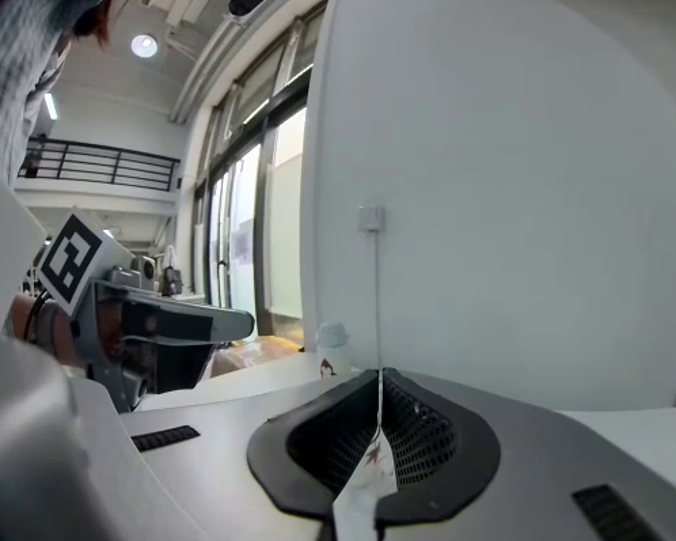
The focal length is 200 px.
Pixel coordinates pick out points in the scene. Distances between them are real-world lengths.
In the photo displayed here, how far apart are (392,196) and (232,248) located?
2125 millimetres

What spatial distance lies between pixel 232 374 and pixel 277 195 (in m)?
1.45

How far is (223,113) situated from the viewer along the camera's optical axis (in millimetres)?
3037

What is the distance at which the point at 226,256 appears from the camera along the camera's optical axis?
7.670ft

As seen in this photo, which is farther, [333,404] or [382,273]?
[382,273]

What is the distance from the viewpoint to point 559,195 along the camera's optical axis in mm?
309

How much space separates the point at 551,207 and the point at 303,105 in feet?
6.33

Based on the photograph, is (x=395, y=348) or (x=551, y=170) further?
(x=395, y=348)

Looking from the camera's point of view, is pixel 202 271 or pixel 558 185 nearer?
pixel 558 185

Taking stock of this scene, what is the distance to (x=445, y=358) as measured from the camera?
518 millimetres

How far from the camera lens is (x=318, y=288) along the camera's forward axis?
0.86 metres

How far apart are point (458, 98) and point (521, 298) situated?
2.084 feet

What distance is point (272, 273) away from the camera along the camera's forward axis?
1742mm

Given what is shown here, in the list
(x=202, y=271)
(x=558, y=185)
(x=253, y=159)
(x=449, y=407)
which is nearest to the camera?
(x=449, y=407)

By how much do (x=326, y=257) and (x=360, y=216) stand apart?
22.5 cm

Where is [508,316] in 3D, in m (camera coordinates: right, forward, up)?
(0.429, 0.407, -0.119)

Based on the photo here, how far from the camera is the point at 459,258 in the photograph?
1.630 ft

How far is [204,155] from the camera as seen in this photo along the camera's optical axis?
3435 mm

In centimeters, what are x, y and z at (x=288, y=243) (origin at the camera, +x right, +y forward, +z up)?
(-37.9, 157.3, 20.0)

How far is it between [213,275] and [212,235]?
1.849 ft

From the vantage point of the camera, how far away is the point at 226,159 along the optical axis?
8.135 ft

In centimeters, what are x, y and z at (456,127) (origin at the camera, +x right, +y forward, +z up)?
(33.9, 47.7, 43.9)

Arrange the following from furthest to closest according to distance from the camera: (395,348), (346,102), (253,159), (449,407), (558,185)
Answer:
(253,159) → (346,102) → (395,348) → (558,185) → (449,407)
